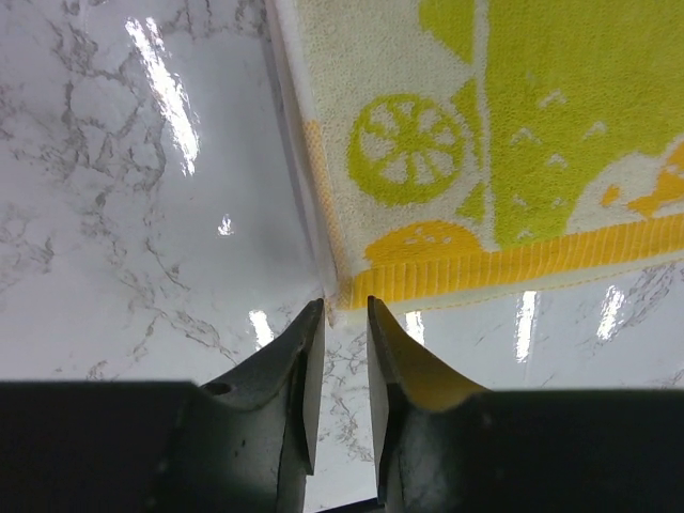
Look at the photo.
Looking at this photo, what's the depth of the spot at (428,234)?

151 mm

How far is the spot at (170,354) located from the spot at (649,294)?

223 mm

In three-dimensional space, how far apart are the spot at (43,251) and the spot at (276,360)?

100 mm

How far away from the viewer does the spot at (170,354) sit?

171 mm

Tell me how far into the scene the spot at (276,360) sits, measured from the camera.

92 mm

the depth at the spot at (43,251)?

137 mm

Quick one: the spot at (143,159) or the spot at (187,265), which is farther out from the camera?

the spot at (187,265)

What distance is the spot at (649,294) from the camera at?

203 mm

